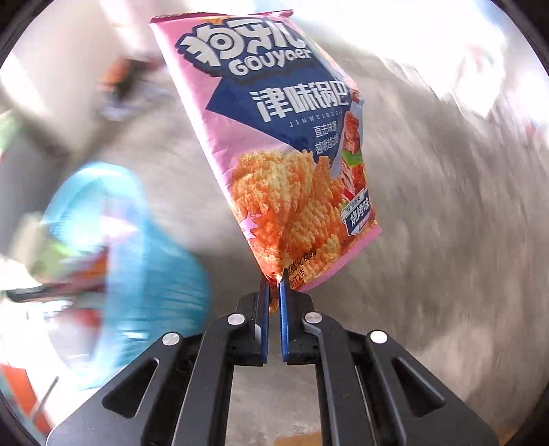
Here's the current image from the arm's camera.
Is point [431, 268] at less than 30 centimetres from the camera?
yes
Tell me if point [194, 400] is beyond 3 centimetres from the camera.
yes
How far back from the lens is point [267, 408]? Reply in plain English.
The camera is 14.6 centimetres from point [267, 408].
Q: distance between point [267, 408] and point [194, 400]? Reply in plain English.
16.2 centimetres
